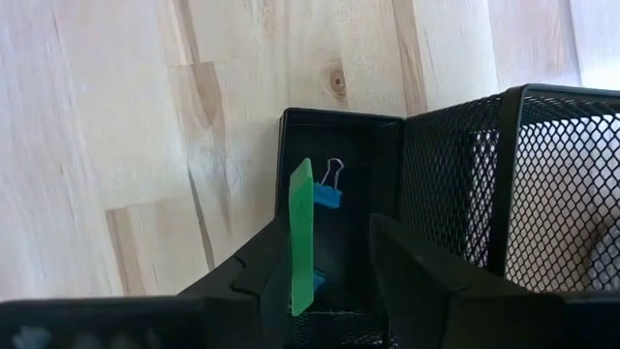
Length of the straight line joining the spot at (520, 238) and the organizer at (542, 174)?
4.0 cm

Length of the straight line joining the spot at (433, 300) and the spot at (239, 31)?
14.7 cm

Length of the straight line joining the spot at (101, 102) and the spot at (248, 36)?
7.8 cm

